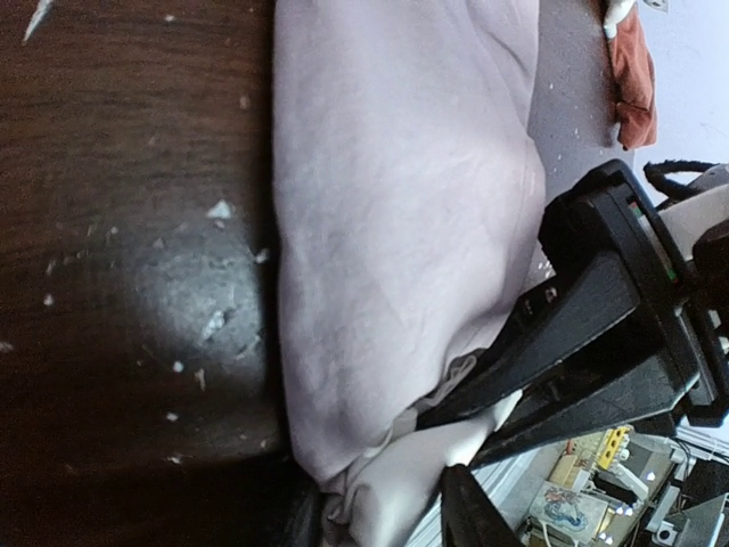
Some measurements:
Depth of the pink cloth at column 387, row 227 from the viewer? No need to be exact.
8 centimeters
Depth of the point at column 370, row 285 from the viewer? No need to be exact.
8 centimeters
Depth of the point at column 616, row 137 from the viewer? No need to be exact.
34 centimeters
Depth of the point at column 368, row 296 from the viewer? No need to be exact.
8 centimeters
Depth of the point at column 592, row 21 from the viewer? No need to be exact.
20 centimeters
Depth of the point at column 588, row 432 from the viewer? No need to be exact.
10 centimeters
